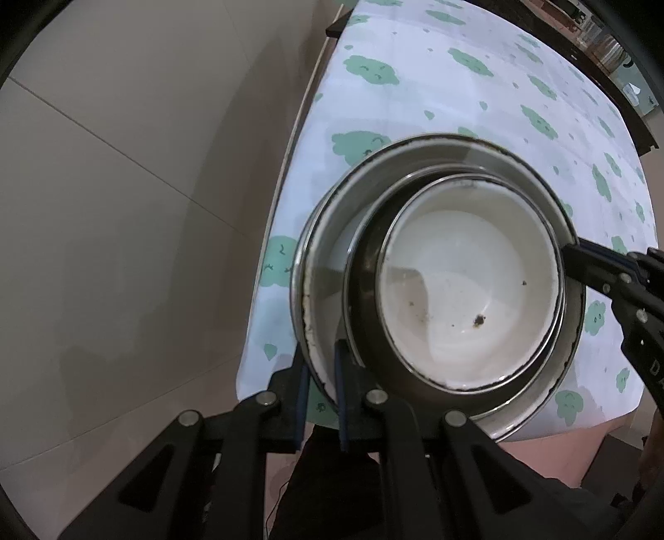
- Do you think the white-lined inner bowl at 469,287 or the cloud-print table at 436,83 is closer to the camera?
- The white-lined inner bowl
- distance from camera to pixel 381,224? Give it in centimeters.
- 11.1 cm
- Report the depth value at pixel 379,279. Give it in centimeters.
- 10.9 cm
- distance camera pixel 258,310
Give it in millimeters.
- 204 mm
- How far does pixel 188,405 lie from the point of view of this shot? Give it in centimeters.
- 51.9 cm
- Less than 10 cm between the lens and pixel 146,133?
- No
